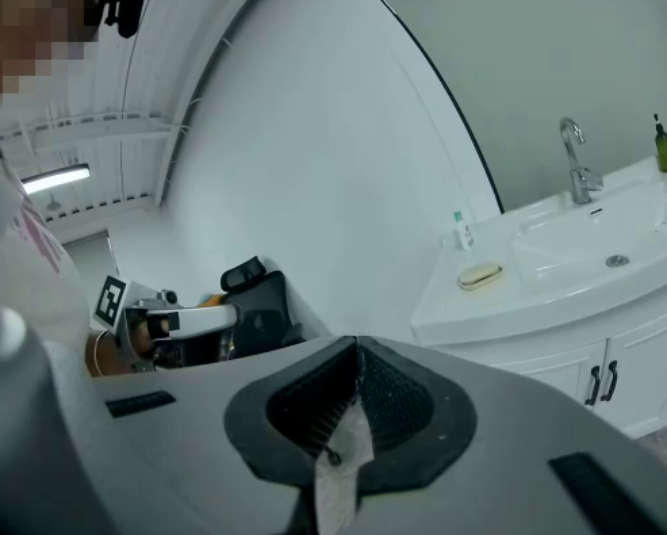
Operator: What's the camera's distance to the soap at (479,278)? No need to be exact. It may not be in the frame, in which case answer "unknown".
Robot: about 37 cm
